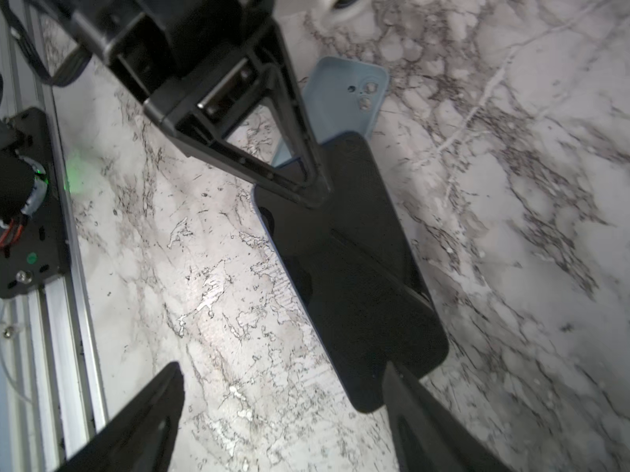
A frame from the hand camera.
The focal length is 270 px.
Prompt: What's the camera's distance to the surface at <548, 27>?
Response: 26.9cm

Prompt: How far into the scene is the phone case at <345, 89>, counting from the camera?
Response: 26.5cm

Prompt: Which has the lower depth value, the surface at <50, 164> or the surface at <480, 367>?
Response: the surface at <480, 367>

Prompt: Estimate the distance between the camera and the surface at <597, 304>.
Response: 21.6cm

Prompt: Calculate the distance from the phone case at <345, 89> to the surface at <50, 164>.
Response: 32.4cm

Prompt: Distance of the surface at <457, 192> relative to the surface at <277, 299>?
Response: 17.6cm

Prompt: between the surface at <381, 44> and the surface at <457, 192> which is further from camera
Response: the surface at <381, 44>

